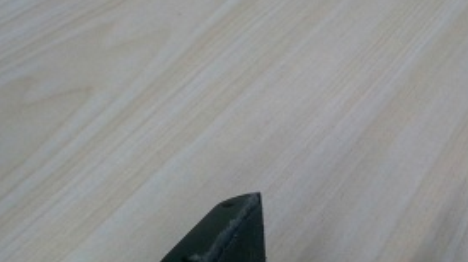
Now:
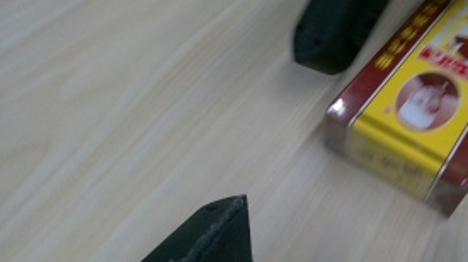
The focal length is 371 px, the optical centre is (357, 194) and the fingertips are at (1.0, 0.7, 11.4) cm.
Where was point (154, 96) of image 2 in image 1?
[194, 49]
